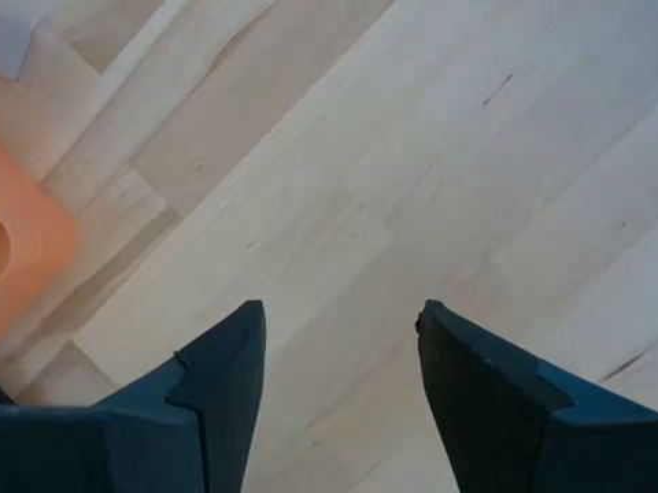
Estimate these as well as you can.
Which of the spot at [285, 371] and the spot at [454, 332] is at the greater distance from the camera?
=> the spot at [285, 371]
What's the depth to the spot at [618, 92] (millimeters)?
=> 253 mm
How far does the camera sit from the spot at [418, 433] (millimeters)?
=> 269 mm
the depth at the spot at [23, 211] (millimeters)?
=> 223 mm
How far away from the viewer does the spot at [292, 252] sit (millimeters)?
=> 260 mm
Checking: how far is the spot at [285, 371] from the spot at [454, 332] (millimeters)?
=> 195 mm
